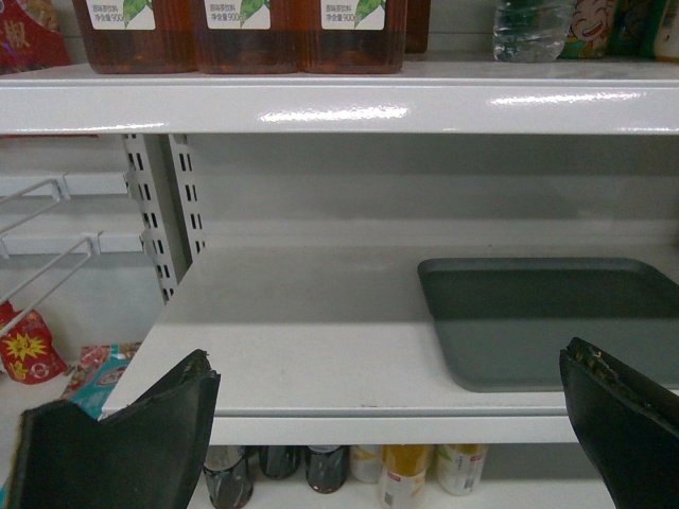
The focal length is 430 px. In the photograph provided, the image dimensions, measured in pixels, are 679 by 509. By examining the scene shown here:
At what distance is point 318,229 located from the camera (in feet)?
2.27

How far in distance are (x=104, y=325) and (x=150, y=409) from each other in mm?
791

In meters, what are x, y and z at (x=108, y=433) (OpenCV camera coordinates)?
(-0.040, 0.029, 0.070)

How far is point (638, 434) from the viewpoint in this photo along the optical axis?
0.08 m

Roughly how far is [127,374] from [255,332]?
13.9 cm

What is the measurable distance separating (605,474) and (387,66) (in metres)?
0.26

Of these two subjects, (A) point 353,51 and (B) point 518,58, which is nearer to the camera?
(A) point 353,51

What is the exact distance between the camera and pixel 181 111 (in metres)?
0.26

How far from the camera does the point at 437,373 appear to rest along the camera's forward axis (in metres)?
0.44

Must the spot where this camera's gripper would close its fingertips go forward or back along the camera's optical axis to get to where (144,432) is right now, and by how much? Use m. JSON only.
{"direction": "back", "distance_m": 0.027}

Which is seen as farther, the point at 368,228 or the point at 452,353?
the point at 368,228

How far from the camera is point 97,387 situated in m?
0.67

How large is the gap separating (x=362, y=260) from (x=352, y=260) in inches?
0.57

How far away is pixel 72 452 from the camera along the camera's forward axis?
0.07 metres

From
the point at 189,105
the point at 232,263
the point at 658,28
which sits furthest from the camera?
the point at 232,263

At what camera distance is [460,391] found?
42.2 cm

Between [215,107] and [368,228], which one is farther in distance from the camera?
[368,228]

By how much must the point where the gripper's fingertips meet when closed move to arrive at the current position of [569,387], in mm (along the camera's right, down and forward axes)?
(43, 7, 1)

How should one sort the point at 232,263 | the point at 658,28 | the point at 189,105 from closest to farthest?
the point at 189,105 → the point at 658,28 → the point at 232,263

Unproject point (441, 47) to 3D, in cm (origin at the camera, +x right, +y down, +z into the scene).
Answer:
(11.6, -27.7, 54.8)

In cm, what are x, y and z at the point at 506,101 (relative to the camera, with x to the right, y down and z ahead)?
(9.1, -9.5, 25.1)

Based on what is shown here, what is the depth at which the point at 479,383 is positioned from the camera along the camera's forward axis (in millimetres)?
421

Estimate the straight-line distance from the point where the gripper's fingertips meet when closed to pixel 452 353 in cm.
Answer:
38.8

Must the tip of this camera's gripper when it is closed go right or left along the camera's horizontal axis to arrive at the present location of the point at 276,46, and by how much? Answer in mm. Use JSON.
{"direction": "left", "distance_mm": 56}

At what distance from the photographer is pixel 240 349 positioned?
0.48 m

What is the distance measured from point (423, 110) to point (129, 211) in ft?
1.82

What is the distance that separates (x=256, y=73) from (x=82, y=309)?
0.64 metres
